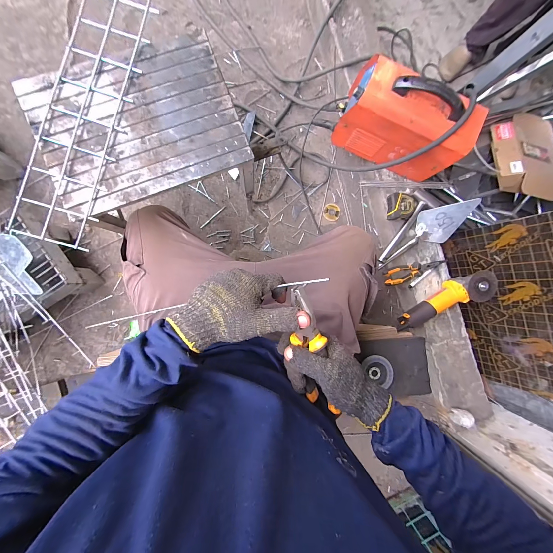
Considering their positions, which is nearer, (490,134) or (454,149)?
(454,149)

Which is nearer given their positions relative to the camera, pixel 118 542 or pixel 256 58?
pixel 118 542

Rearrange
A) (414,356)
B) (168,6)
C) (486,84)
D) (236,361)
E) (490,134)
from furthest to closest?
(490,134)
(168,6)
(486,84)
(414,356)
(236,361)

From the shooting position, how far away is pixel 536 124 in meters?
0.98

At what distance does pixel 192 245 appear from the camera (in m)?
0.51

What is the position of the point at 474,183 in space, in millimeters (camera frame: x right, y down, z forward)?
(941, -442, 1157)

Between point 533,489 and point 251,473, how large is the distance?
862 mm

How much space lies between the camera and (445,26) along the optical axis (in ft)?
3.88

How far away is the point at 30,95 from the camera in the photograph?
0.41 meters

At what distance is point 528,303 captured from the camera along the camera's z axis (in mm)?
713

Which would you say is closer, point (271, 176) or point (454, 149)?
point (454, 149)

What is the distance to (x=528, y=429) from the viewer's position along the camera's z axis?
75.3 centimetres

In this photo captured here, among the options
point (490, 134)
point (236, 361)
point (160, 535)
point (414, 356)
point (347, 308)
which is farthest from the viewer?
point (490, 134)

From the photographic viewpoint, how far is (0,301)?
1.974 ft

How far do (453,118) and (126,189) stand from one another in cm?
73.7

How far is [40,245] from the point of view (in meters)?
0.62

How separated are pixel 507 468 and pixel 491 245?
0.63 meters

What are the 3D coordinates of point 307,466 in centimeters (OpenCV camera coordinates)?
(2.9, 17.9, 23.0)

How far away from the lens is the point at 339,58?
0.79m

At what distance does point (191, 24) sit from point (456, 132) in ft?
3.00

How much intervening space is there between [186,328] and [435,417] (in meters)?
1.02

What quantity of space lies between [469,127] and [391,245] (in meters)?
0.34

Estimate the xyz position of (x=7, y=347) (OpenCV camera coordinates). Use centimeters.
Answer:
(-66.5, 17.5, 60.2)
